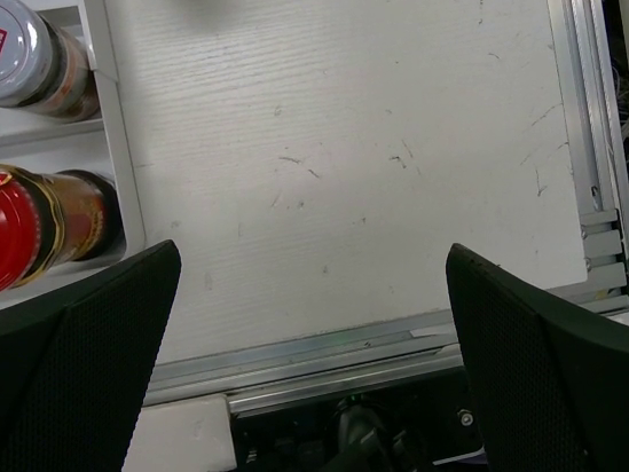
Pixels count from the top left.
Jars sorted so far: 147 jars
How far is it, along the gripper's heading, from the fingertips to the metal rail at pixel [576, 94]? Tell me briefly.
Close to 23.6 cm.
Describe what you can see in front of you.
Two dark gripper fingers reach in over a pale, scuffed work surface bordered by metal rails. On the left, two jars lie on their sides in a light-coloured tray, one with a red lid and one with a silvery-grey lid. Below the surface there is a dark area with some machinery or hardware.
In order to align with the metal rail at pixel [576, 94], should the arm translate left or right? Tell me briefly.
Looks like right.
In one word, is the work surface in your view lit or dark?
Lit
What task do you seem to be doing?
It's not clear, but it may involve handling the jars in the tray.
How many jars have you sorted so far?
147 jars
